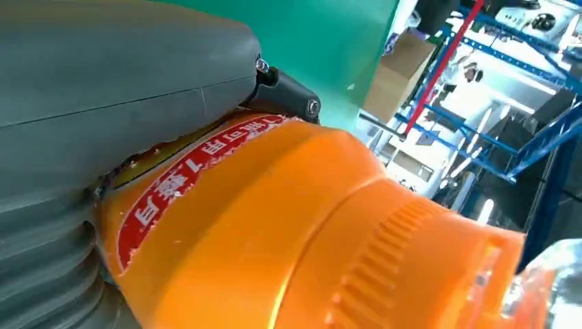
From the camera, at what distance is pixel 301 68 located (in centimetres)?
51.0

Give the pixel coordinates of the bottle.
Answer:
[309, 227]
